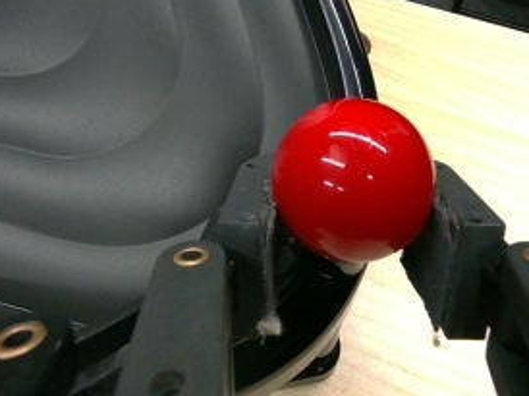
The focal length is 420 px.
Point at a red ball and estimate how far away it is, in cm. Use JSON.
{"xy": [354, 169], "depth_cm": 8.0}
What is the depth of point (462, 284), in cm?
7.8
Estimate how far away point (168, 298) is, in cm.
6.0
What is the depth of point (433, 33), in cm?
34.5
